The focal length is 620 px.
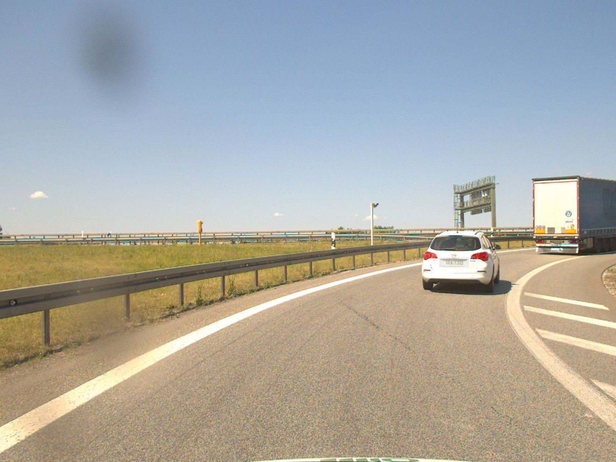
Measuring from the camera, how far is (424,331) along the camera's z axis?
9.35 metres

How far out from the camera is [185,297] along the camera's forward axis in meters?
13.5

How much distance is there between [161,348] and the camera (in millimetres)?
7756

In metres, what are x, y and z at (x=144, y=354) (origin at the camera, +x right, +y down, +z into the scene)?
(-1.92, 1.38, 7.40)

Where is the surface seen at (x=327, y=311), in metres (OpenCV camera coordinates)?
(0.36, 1.41, 11.50)

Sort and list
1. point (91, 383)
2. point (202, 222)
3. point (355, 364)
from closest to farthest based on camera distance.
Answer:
point (91, 383)
point (355, 364)
point (202, 222)

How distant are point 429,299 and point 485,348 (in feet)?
17.8

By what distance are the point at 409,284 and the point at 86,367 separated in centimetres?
1141

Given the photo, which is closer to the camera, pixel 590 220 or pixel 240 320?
pixel 240 320

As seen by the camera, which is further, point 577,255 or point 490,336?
point 577,255

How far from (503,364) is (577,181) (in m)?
27.6

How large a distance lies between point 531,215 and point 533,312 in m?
23.5

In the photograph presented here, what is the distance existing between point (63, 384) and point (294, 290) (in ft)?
29.7

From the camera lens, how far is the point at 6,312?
7.28 meters

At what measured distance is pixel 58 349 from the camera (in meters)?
7.71

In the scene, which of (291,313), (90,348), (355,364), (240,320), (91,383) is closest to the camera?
(91,383)

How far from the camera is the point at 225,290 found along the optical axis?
45.8 feet

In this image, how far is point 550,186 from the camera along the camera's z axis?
32.8m

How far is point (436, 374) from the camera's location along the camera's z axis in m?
6.63

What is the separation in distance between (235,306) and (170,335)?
10.9 ft

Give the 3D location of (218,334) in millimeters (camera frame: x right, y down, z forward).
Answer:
(-1245, 1381, 8772)

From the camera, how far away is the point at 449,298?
46.3 feet
